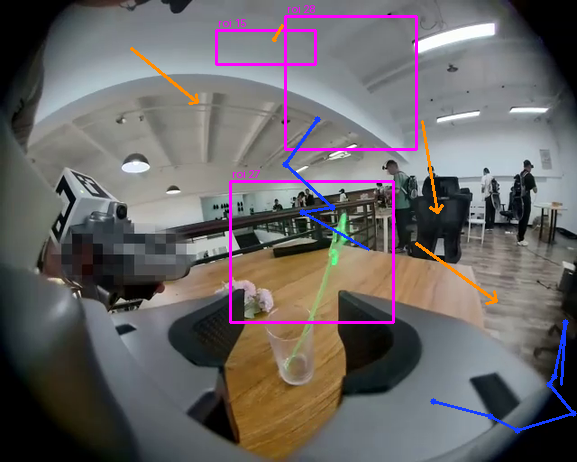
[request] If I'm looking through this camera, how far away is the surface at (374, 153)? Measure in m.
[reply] 4.25 m
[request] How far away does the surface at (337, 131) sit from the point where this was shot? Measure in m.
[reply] 3.61 m
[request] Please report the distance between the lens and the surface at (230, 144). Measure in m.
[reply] 4.31 m
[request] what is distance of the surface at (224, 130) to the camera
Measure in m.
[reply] 3.37 m
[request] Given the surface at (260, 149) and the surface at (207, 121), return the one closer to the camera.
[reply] the surface at (207, 121)
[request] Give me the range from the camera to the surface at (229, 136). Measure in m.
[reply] 3.73 m
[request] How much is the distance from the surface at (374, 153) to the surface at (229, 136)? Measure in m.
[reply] 5.19 m
